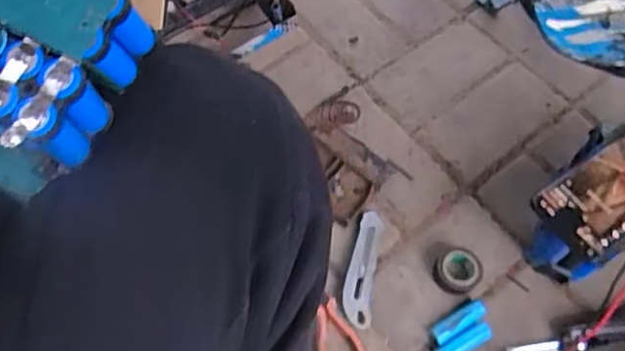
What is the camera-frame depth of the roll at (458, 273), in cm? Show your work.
Edges: (432, 271), (483, 271)
Physical size across the line of sight ≈ 5.7 cm
Size in the image = 483 - 432 = 51 px
Focal length ≈ 620 px
Distance from the camera = focal length · physical size / size in the image = 620 · 5.7 / 51 = 69.3 cm
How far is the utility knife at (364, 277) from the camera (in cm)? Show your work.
Edges: (371, 209), (354, 327)
Physical size across the line of sight ≈ 13.5 cm
Size in the image = √((371 - 354)² + (327 - 209)²) = 119 px
Distance from the camera = focal length · physical size / size in the image = 620 · 13.5 / 119 = 70.3 cm
